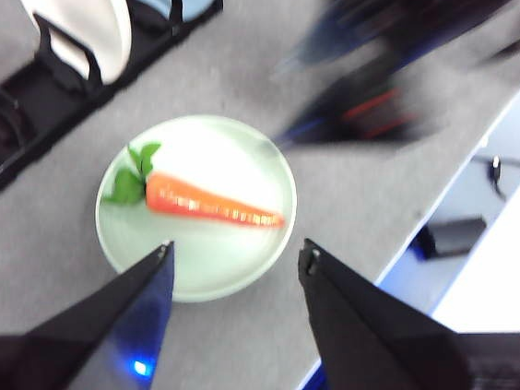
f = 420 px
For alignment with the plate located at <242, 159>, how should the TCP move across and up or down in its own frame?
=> right: 0.4 cm, down: 8.1 cm
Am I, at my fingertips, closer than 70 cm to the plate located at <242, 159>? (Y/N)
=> Y
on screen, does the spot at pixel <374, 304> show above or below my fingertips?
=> below
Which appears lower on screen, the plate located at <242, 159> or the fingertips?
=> the fingertips
